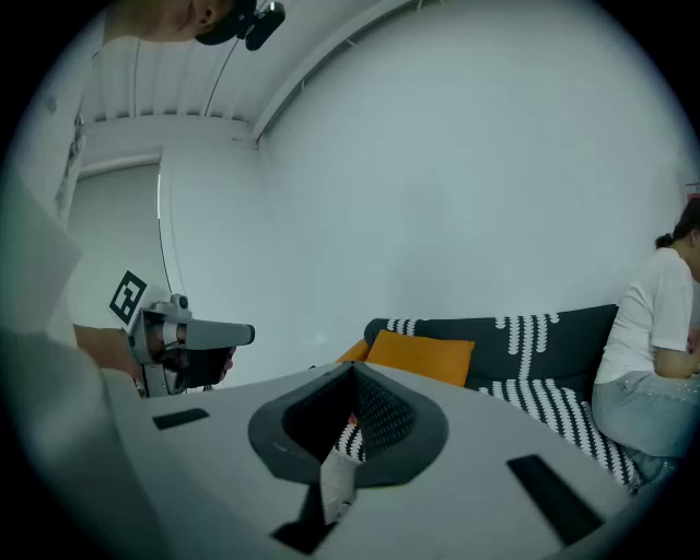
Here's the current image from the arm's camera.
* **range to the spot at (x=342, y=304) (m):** 1.29
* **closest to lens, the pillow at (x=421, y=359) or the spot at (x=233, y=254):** pillow at (x=421, y=359)
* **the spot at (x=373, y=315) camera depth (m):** 1.13
